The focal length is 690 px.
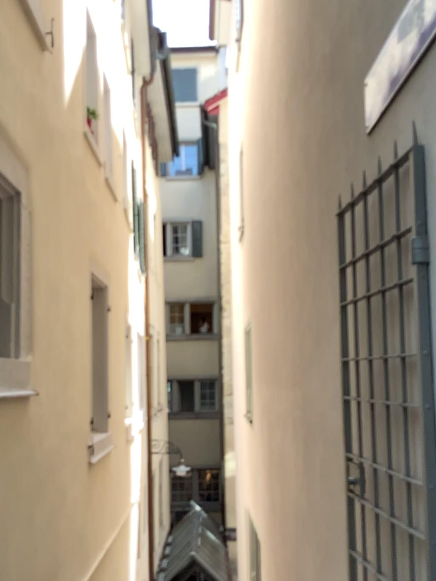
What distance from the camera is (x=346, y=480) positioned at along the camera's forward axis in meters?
2.93

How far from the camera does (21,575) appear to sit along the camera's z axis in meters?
3.58

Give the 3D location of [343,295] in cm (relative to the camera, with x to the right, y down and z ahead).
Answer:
(53, 2, 293)

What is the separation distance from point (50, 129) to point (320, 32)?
1919mm

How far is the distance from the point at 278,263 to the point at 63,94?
195 centimetres

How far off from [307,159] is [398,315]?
1.99m

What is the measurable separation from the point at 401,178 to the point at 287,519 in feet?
10.1

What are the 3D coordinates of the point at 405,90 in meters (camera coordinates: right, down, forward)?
(0.58, -0.61, 2.16)

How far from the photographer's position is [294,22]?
4.38 m

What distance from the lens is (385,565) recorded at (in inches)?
89.4

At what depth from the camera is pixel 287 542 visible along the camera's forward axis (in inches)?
180

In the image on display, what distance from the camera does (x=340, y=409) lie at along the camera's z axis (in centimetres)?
337

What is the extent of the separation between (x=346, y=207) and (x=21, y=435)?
2.12 meters

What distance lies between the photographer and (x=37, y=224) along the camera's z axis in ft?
14.2

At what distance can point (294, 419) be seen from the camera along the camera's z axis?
4.45 m

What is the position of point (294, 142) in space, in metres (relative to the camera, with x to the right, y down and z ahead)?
(0.48, -0.92, 4.35)

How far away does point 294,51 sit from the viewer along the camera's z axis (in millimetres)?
4373
